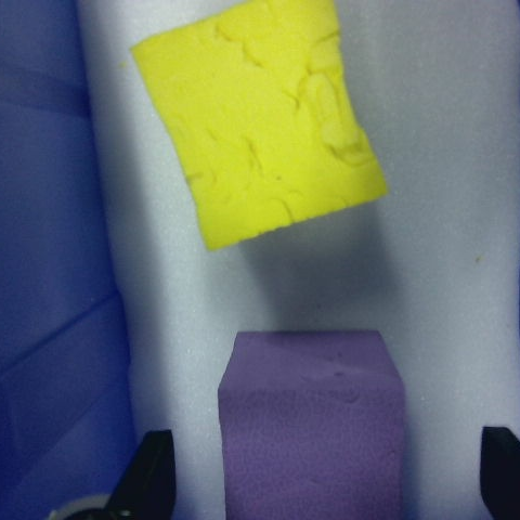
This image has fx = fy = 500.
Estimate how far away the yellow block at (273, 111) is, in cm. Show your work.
Physical span ≈ 5.0 cm
Endpoints: (174, 143), (345, 89)
Span in the image = √((345 - 174)² + (143 - 89)²) = 179 px
Distance from the camera = focal length × physical span / span in the image = 500 × 5.0 / 179 = 14.0 cm
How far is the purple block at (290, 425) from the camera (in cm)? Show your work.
Physical span ≈ 5.8 cm
Endpoints: (221, 425), (405, 425)
Span in the image = 405 - 221 = 184 px
Distance from the camera = focal length × physical span / span in the image = 500 × 5.8 / 184 = 15.8 cm
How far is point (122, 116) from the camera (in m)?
0.20
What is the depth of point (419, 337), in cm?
21.2
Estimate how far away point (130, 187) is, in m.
0.20
